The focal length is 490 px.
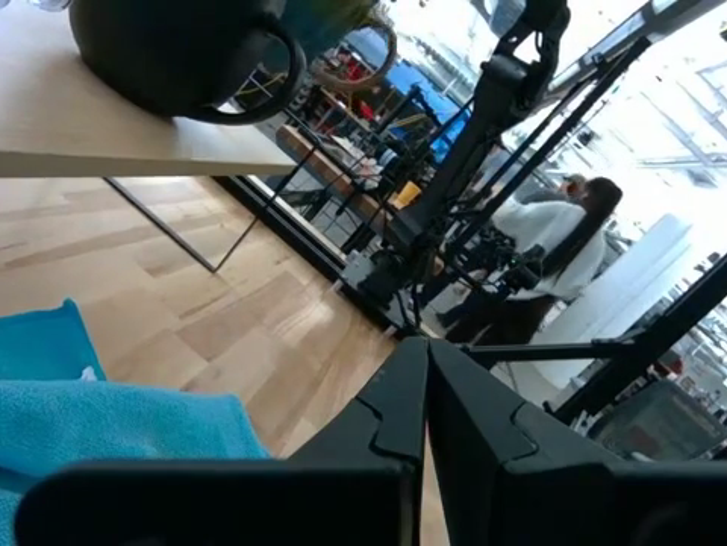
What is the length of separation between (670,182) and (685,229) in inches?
15.99

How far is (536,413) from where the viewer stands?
6.9 centimetres

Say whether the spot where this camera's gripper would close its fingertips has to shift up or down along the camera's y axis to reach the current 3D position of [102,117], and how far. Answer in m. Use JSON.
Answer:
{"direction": "up", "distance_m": 0.097}

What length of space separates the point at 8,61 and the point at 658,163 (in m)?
4.61

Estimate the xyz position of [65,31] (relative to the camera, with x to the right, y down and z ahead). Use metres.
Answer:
(-0.185, -0.150, 0.312)

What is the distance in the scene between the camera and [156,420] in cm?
29.2

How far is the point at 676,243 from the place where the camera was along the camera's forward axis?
3.89 meters

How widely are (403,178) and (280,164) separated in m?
1.52

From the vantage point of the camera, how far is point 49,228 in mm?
408

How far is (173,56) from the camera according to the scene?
0.923 feet

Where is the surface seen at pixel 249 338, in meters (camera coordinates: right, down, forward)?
(-0.111, 0.065, 0.486)

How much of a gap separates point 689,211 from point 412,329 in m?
4.08

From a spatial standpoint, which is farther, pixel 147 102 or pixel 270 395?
pixel 270 395

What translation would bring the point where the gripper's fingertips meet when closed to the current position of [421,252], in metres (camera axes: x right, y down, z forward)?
(0.076, -0.052, 0.654)

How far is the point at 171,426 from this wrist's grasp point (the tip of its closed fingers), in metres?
0.24

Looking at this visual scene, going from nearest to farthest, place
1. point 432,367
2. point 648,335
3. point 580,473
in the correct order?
point 580,473, point 432,367, point 648,335

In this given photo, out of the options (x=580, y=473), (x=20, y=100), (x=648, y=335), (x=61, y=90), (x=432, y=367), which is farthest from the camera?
(x=648, y=335)

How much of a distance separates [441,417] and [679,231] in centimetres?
461.4

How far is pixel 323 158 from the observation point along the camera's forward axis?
6.396 ft

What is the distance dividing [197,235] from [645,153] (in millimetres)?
4335

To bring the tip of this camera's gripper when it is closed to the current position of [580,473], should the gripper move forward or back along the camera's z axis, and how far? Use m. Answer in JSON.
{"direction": "back", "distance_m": 0.068}

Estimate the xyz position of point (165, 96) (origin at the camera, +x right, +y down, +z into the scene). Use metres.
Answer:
(-0.117, -0.104, 0.296)

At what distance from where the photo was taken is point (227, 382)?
0.41 m

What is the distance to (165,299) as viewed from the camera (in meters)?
0.44

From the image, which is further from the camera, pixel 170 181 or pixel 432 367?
pixel 170 181

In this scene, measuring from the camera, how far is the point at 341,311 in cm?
71.8

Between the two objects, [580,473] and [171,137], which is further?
[171,137]
